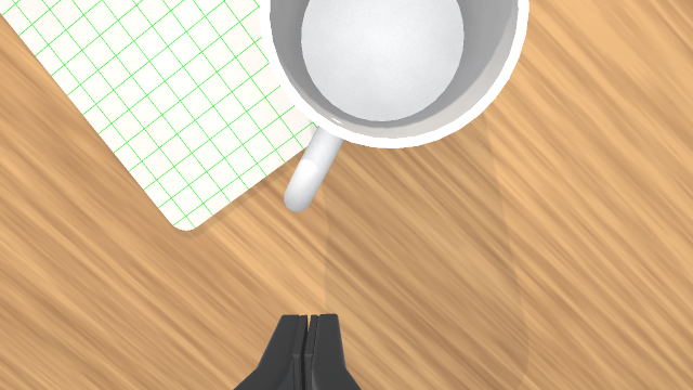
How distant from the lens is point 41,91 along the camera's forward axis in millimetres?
247

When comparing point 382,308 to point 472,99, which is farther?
point 382,308

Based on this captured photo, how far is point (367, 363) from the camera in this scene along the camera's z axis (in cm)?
27.1

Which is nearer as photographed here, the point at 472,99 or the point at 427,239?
the point at 472,99

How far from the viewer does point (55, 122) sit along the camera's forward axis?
0.250 meters

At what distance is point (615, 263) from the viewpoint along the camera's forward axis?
256 mm

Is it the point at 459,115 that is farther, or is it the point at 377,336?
the point at 377,336

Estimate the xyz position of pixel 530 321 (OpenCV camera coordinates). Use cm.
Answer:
(9.3, 6.4, 26.3)

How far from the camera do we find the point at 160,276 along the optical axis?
0.264 m

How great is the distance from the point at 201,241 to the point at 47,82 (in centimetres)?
10.3

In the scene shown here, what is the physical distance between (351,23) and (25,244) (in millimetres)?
195

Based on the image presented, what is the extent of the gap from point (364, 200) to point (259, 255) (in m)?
0.059

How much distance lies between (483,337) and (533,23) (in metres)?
0.154

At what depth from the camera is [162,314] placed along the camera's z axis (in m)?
0.268

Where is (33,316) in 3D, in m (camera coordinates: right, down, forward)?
(-0.163, 0.063, 0.271)

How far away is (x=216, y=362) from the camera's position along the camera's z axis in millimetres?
273

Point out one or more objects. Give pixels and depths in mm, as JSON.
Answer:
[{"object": "mug", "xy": [387, 70], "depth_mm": 234}]

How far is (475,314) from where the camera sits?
0.263 m
